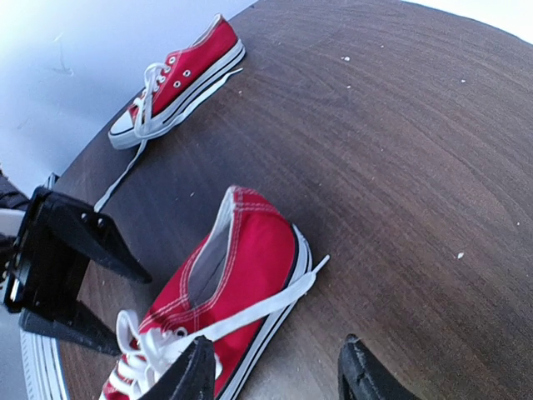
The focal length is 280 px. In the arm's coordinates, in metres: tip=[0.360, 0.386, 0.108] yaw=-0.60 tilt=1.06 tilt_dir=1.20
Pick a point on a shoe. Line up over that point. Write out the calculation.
Shoe: at (231, 295)
Going straight down, the gripper lands at: (330, 355)
Gap right in the image ≈ -0.050 m
Gap up in the image ≈ 0.040 m
Image right, in the arm's axes = (cos(yaw), sin(yaw)) = (cos(-0.60), sin(-0.60)) = (0.825, -0.565)
Image up, in the arm's axes = (-sin(yaw), cos(yaw)) = (0.565, 0.825)
Move = gap right × image right + gap up × image up = -0.050 × (0.825, -0.565) + 0.040 × (0.565, 0.825) = (-0.019, 0.061) m
New position = tip + move = (0.360, 0.386) + (-0.019, 0.061) = (0.341, 0.447) m
Distance to move = √((-0.019)² + 0.061²) = 0.064 m
Lined up to begin with (within 0.02 m)? 0.064 ≥ 0.02, so no
